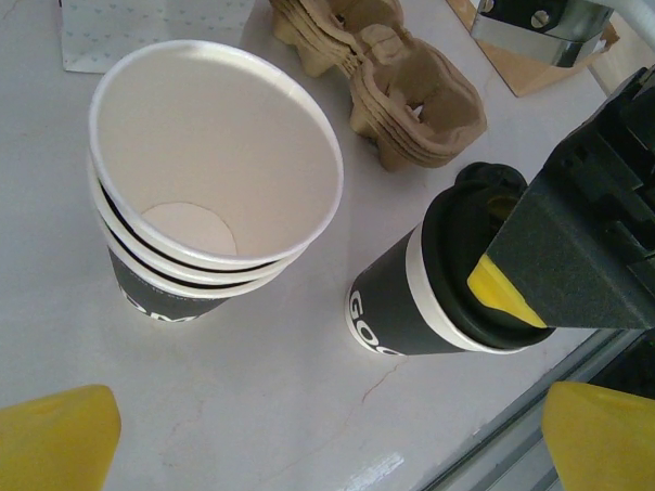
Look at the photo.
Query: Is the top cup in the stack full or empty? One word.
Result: Empty
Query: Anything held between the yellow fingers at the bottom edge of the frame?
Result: No, nothing between them
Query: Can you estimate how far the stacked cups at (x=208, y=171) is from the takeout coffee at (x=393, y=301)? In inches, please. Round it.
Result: 5
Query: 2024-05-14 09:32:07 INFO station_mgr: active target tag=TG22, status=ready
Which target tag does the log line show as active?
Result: TG22
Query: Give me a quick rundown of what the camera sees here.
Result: A pale work surface holds a stack of paper cups, a dark cup with a black lid, and some brown molded cup carriers. Yellow-tipped gripper fingers show at the bottom corners, and another black gripper part with a yellow tip is by the lidded cup.
